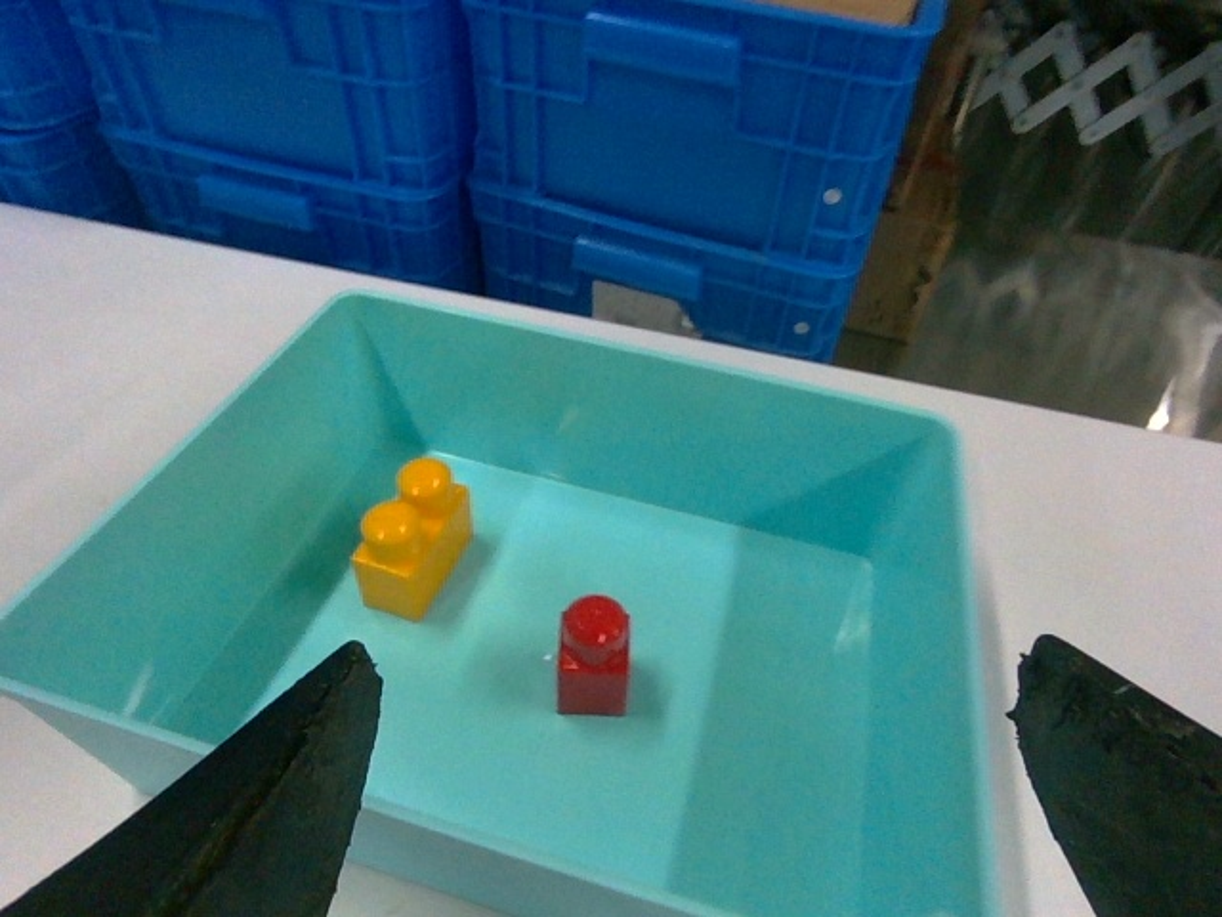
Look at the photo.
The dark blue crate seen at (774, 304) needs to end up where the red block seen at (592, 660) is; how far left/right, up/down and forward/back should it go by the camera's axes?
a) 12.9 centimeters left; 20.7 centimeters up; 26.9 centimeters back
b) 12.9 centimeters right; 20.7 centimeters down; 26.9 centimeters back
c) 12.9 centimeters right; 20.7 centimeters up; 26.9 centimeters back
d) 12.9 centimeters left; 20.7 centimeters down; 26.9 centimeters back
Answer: d)
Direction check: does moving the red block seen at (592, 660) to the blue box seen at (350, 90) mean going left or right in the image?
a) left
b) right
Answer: a)
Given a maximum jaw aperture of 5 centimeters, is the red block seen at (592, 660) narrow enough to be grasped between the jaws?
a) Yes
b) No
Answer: a)
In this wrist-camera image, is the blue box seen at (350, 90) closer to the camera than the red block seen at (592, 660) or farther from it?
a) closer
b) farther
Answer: b)
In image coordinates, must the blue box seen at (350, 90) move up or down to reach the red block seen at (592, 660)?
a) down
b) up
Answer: a)
